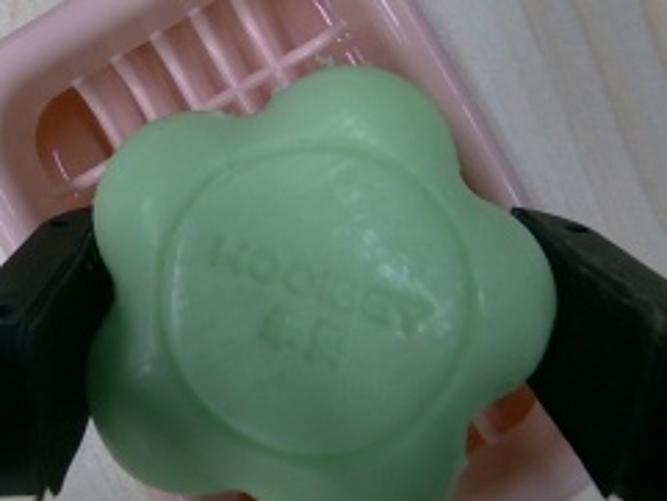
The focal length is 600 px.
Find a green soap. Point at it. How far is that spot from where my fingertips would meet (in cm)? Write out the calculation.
Where the fingertips would meet: at (295, 234), depth ≈ 11.2 cm
Green soap: at (333, 316), depth ≈ 6.9 cm
Ahead = object depth - fingertip depth = 6.9 - 11.2 = -4.3 cm
Right of the fingertips ≈ 0.1 cm
Down from the fingertips ≈ 0.7 cm
Distance = √(ahead² + right² + down²) = √((-4.3)² + 0.1² + 0.7²) = 4.4 cm
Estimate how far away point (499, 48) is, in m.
0.14
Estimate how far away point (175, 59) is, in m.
0.12
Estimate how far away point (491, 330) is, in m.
0.07
